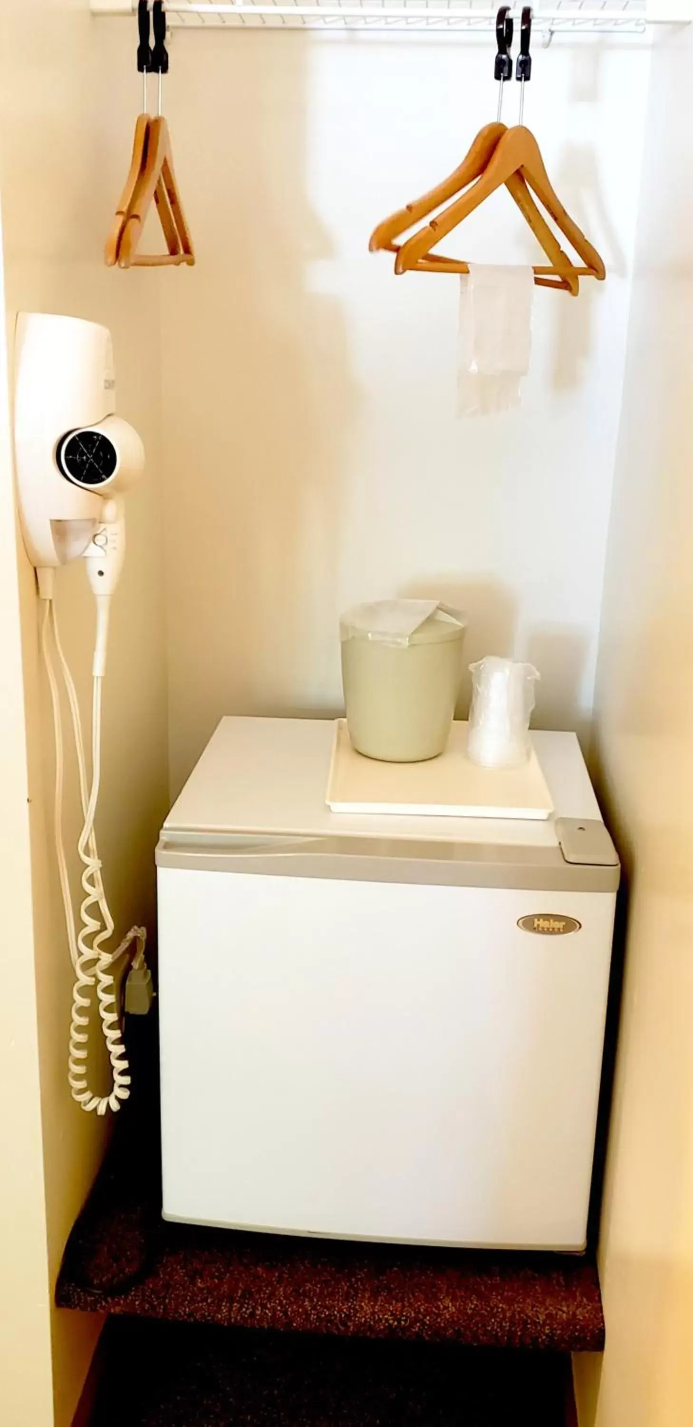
Need the bigger of the plastic-wrapped drinking glass at 501,712 and the white electrical cord at 93,888. Answer in a sentence.
Answer:
bigger is the white electrical cord
Along its longest axis, how long is the white tray at 435,785? Tell me briefly.
Answer:
About 25 centimetres.
how long is the thing, the wall-mounted hair dryer at 54,535
Answer in a sentence.
Answer:
I'd say 77 centimetres.
I need the width of the plastic-wrapped drinking glass at 501,712. Tell me briefly.
Answer:
Something like 7 centimetres.
